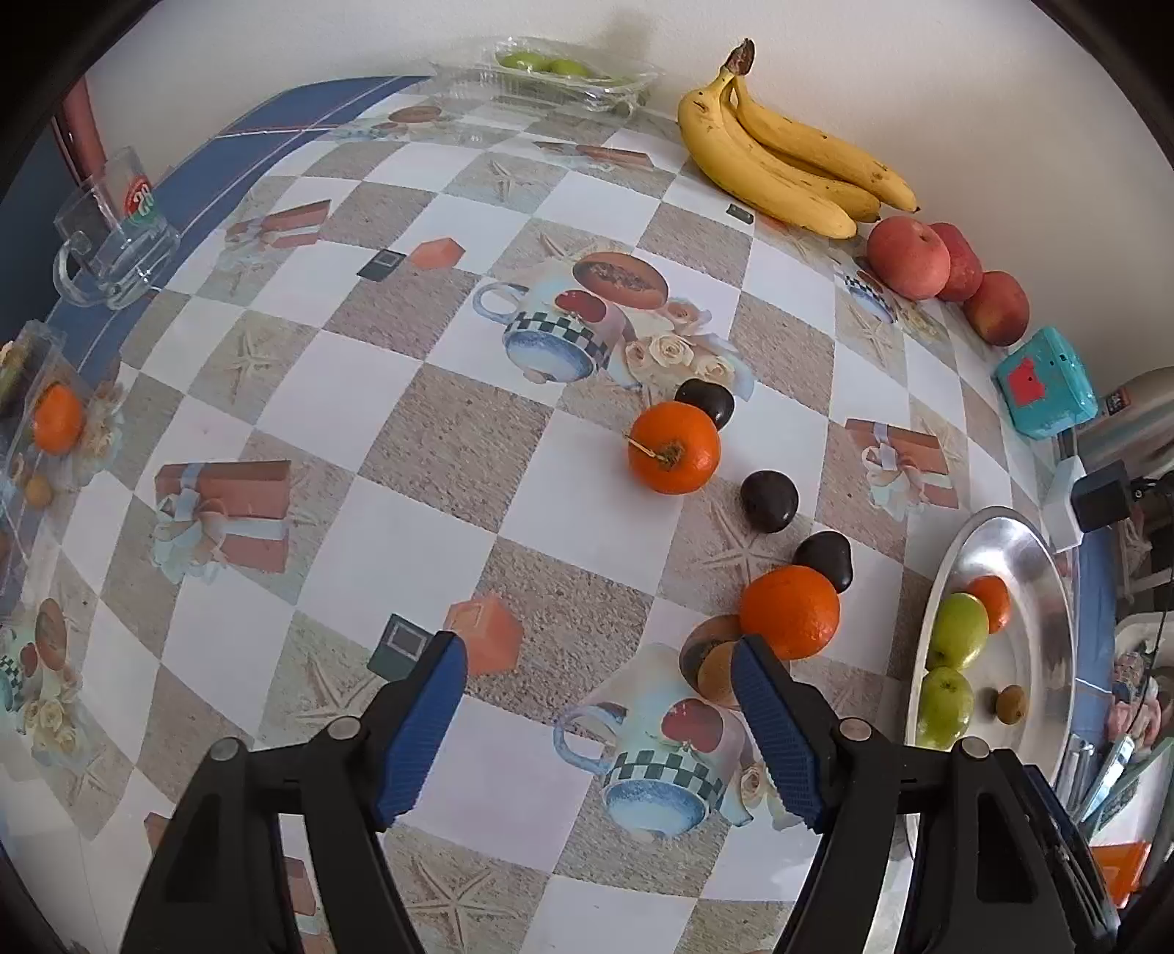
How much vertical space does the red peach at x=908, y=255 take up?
5.6 centimeters
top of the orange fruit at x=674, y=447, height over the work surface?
3.2 centimeters
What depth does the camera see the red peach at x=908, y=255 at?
24.0 centimeters
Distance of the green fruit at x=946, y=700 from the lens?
14.5 centimeters
